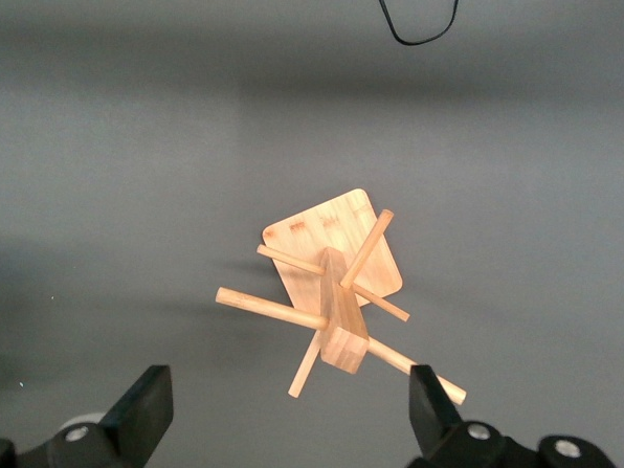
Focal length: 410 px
Depth estimate for the wooden rack at pixel (333, 287), please. Measure in mm. Just the number.
=> 327
Is the spot at (330, 357) farther from the camera than the spot at (13, 138)? True or false?
=> False
Estimate how far from the lens the spot at (370, 224) is. Measure in mm. Just the number.
=> 593
Please report the distance between the lens and the spot at (159, 284). Measure in mm. Just the number.
=> 614
